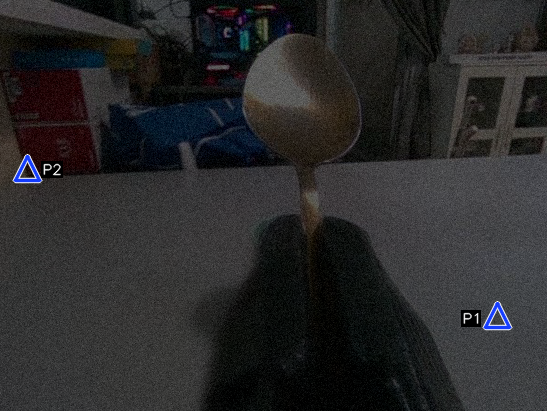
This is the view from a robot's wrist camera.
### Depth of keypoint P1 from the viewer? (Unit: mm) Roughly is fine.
~345 millimeters

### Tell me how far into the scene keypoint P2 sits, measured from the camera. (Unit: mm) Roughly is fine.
~820 millimeters

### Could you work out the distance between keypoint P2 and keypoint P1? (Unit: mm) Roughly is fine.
~900 millimeters

